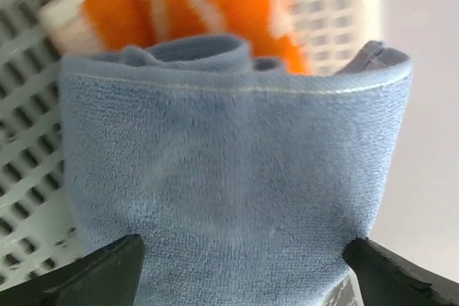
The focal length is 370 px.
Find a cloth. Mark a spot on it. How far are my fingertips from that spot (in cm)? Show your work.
Where the fingertips would meet: pixel (247, 245), depth ≈ 14.9 cm
Cloth: pixel (117, 8), depth ≈ 17.0 cm
Ahead = object depth - fingertip depth = 17.0 - 14.9 = 2.1 cm
Right of the fingertips ≈ -6.1 cm
Down from the fingertips ≈ -10.8 cm
Straight-line distance = sqrt(ahead^2 + right^2 + down^2) = sqrt(2.1^2 + (-6.1)^2 + (-10.8)^2) = 12.6 cm
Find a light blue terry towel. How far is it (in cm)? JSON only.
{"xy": [246, 168], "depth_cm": 13.2}
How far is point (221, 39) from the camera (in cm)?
15.8
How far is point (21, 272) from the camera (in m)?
0.182
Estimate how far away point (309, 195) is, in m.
0.137
